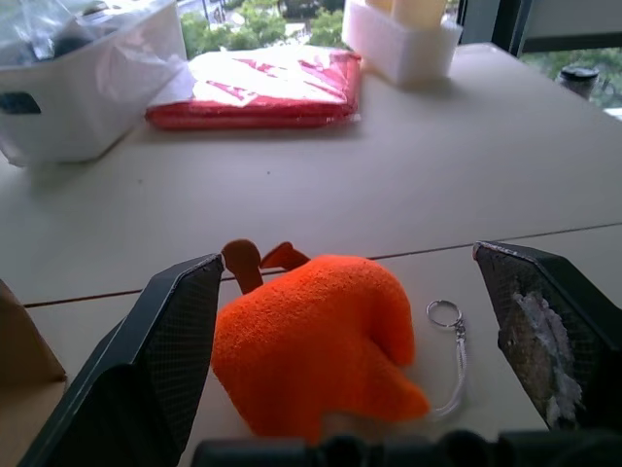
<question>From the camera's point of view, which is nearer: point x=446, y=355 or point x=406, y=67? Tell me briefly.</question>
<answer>Point x=446, y=355.</answer>
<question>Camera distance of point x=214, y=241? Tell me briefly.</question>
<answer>It's roughly 263 millimetres from the lens.</answer>
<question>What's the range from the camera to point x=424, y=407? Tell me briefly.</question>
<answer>I'd say 162 millimetres.</answer>
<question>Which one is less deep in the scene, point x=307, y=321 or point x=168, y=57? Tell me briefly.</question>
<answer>Going with point x=307, y=321.</answer>
